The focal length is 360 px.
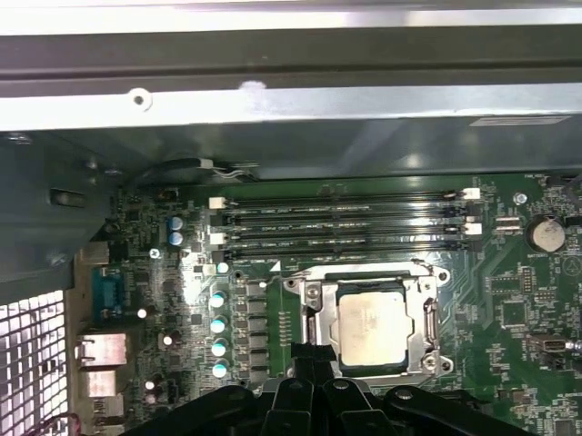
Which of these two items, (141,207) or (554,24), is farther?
(141,207)

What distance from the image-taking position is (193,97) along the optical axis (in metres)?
0.074

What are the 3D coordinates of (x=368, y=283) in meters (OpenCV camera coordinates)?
(0.048, 0.038, 0.221)

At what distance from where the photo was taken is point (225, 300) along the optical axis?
8.78 inches

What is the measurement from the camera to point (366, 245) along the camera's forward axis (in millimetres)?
225

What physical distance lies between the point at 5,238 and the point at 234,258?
11.4 cm

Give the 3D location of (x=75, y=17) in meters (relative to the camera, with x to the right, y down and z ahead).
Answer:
(-0.044, -0.041, 0.072)

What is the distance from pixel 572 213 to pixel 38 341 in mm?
312

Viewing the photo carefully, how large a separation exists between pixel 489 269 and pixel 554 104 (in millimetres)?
176

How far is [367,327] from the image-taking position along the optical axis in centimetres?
21.7

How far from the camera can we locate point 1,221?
11.1cm

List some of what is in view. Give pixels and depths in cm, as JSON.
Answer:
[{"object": "cpu", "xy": [371, 326], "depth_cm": 21.7}]

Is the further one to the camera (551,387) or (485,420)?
(551,387)

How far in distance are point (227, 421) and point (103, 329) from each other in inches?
5.18

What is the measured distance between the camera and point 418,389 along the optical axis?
11.2 centimetres

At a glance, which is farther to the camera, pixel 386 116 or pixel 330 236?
pixel 330 236

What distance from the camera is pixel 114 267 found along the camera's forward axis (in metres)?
0.220

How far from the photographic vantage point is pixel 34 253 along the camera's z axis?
0.443 ft
